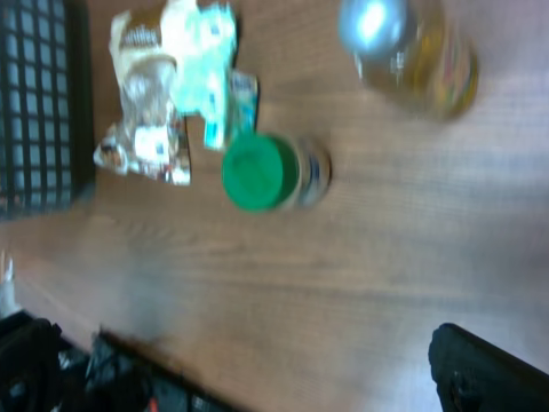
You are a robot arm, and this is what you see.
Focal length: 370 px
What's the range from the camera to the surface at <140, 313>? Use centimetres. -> 55.5 cm, roughly.
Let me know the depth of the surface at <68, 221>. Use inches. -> Depth: 26.2 in.
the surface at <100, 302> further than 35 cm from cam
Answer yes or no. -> yes
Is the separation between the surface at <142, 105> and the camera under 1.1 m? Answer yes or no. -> yes
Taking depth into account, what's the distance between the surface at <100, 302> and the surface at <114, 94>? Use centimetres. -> Around 35.0 cm, point to point.
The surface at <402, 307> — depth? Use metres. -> Around 0.328 m.
